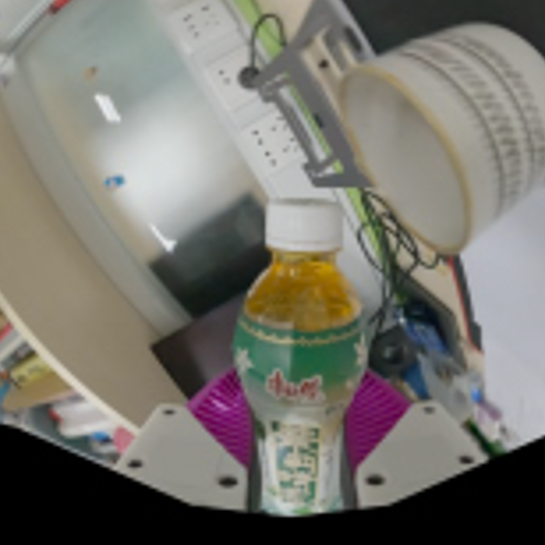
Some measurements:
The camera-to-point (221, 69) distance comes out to 37.7cm.
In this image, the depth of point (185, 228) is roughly 51.3cm.
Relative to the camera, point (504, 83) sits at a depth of 6.7cm.
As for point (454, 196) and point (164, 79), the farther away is point (164, 79).
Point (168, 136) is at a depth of 44.3cm.
